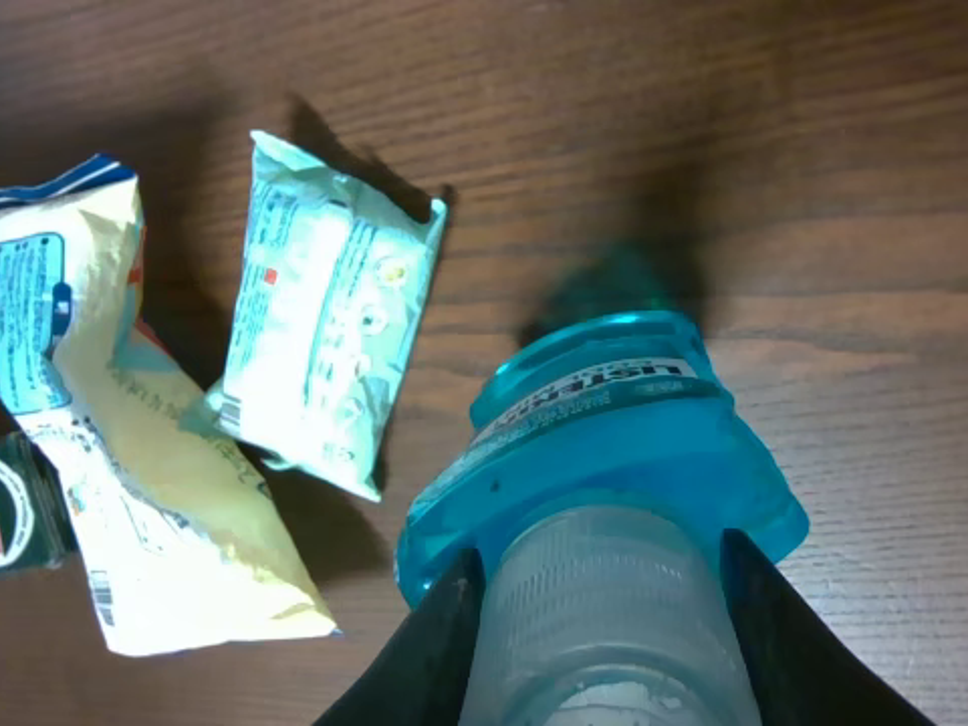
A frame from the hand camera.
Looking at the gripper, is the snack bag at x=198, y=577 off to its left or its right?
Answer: left
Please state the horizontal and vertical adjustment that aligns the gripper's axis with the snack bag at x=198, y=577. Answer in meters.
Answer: Go 0.138 m left and 0.098 m down.
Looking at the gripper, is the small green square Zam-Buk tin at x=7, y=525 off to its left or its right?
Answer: left
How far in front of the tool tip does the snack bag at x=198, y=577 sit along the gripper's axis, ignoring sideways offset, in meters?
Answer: Roughly 0.108 m.
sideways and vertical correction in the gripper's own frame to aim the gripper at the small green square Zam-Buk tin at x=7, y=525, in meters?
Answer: Move 0.262 m left and 0.120 m down.
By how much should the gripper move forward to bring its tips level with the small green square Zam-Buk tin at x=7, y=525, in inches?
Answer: Close to 6.4 in.
